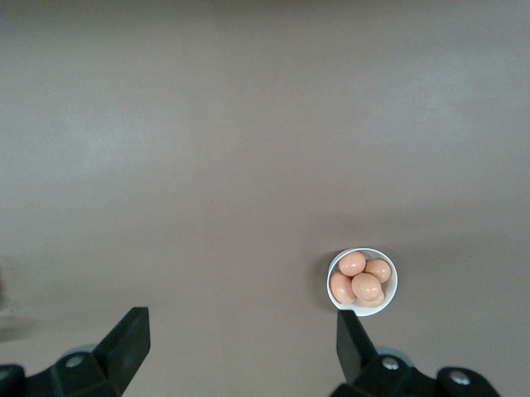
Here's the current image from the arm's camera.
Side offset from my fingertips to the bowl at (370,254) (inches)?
Right 7.6 inches.
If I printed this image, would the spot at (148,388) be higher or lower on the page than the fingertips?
Lower.
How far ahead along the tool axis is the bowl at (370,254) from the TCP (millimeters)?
381 millimeters.
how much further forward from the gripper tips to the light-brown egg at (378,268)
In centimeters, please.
35.8 centimeters.
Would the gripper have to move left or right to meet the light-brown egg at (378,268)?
Right.
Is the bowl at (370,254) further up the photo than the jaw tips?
Yes.
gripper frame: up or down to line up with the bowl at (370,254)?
Down.
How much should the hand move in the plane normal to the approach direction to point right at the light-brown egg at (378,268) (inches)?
Right 7.8 inches / down 3.8 inches.
